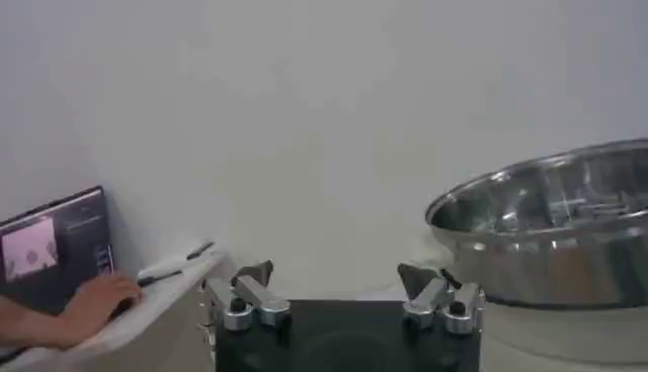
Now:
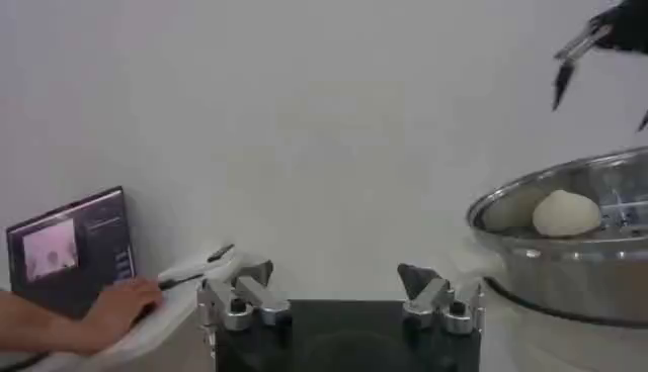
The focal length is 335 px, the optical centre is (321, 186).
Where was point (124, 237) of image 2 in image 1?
[104, 235]
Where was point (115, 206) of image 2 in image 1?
[96, 206]
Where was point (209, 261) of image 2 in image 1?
[188, 258]
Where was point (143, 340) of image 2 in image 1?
[120, 333]
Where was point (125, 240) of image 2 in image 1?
[105, 238]
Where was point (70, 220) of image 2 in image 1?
[50, 220]
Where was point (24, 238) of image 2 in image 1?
[4, 237]
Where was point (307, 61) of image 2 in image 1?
[283, 64]
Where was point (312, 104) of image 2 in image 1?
[288, 106]
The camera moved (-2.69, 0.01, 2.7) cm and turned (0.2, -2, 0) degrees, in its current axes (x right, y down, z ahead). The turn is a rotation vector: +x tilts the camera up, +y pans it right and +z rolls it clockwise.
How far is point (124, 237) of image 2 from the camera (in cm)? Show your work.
In image 1: (104, 235)
Lens distortion: small
With the camera's turn undone = (104, 235) rotated by (-0.2, 2, 0) degrees = (120, 235)
Shift in x = 120 − 124 = -4 px, too small to triangulate
Depth by eye ≈ 81.7 cm
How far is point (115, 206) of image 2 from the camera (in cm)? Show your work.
In image 1: (96, 206)
Lens distortion: small
With the camera's turn undone = (96, 206) rotated by (-0.2, 2, 0) degrees = (113, 207)
Shift in x = 113 − 115 = -2 px, too small to triangulate
Depth by eye ≈ 82.3 cm
